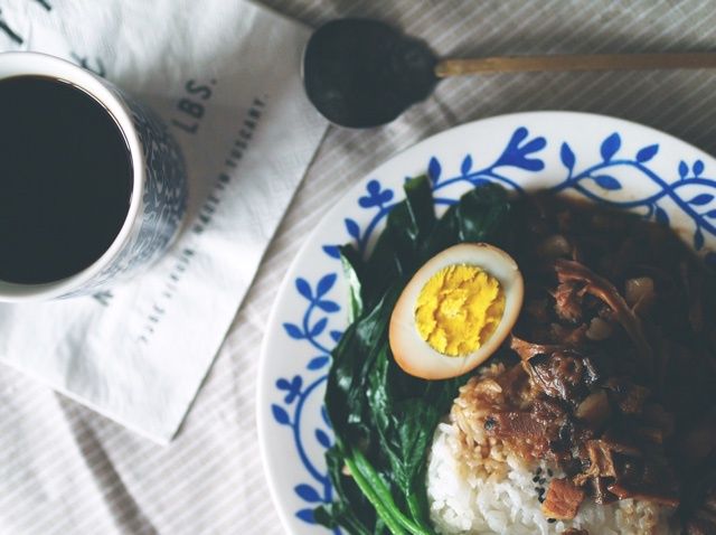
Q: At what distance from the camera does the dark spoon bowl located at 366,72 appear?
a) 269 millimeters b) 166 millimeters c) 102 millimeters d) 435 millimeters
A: d) 435 millimeters
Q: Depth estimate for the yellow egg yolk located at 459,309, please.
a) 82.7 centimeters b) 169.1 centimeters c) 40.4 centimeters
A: c) 40.4 centimeters
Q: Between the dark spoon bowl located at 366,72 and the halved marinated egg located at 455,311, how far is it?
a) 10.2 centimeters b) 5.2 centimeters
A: a) 10.2 centimeters
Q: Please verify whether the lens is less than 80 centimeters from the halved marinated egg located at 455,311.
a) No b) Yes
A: b) Yes
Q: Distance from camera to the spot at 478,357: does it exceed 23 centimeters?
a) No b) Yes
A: b) Yes
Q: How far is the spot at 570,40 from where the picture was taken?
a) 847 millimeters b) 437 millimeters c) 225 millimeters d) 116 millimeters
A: b) 437 millimeters
